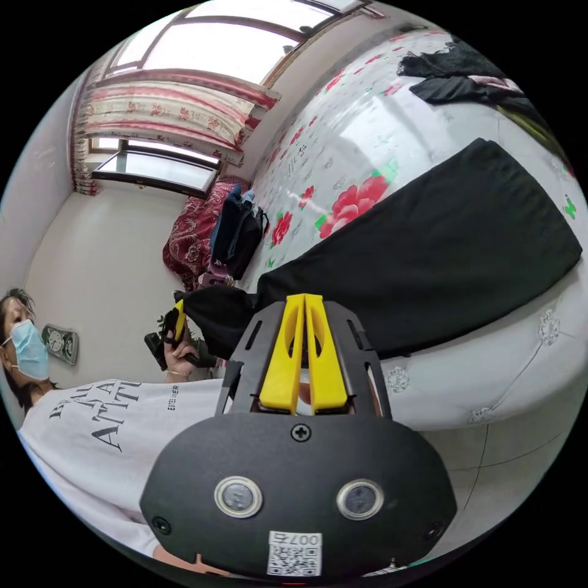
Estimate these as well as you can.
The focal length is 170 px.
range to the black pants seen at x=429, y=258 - 16.6 centimetres
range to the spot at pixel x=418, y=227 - 18.2 centimetres
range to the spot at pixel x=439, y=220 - 15.6 centimetres
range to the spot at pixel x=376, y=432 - 4.1 centimetres
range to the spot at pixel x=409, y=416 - 14.6 centimetres
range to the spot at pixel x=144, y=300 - 119.4 centimetres
